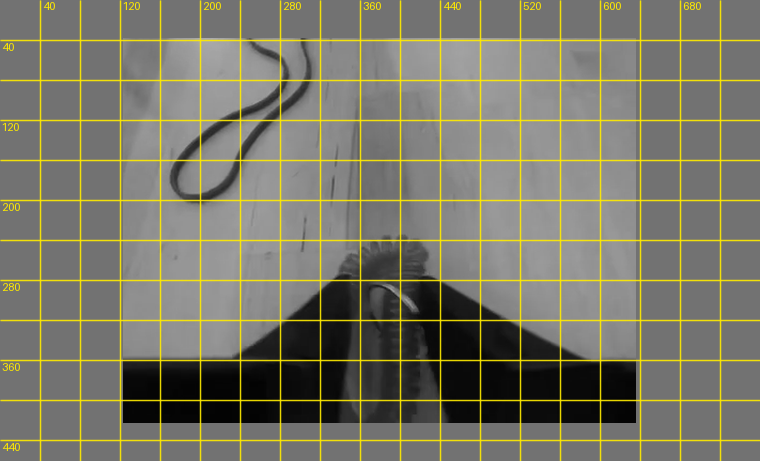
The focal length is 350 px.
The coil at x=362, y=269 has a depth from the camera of 10.2 centimetres.
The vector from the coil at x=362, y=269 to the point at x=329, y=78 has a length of 9.6 centimetres.
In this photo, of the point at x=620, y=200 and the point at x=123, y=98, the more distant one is the point at x=123, y=98.
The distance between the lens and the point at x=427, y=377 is 9.6 centimetres.
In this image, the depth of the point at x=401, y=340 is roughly 9.4 centimetres.
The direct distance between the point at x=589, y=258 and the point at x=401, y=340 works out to 6.3 centimetres.
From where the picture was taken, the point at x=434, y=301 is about 8.8 centimetres away.
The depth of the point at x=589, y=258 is 10.9 centimetres.
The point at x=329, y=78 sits 15.3 centimetres from the camera.
